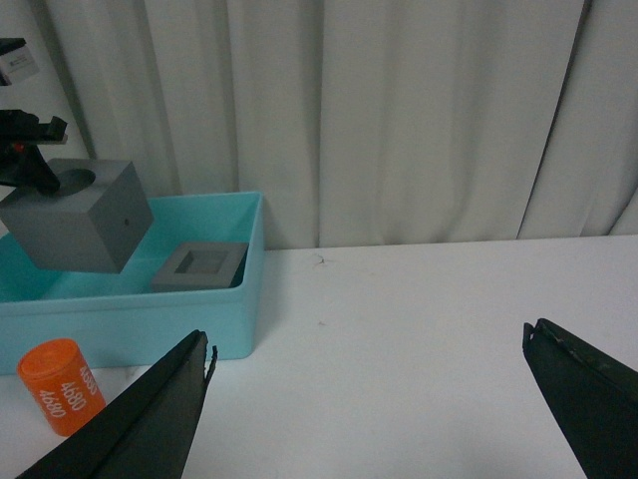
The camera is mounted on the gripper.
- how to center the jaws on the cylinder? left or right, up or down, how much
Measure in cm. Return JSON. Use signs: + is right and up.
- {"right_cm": -22.7, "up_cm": -18.3}
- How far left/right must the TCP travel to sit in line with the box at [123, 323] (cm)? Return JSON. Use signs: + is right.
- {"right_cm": -20.3}
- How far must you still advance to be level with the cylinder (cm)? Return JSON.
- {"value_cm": 15.1}
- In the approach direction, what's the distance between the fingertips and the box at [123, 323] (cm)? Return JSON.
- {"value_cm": 22.2}
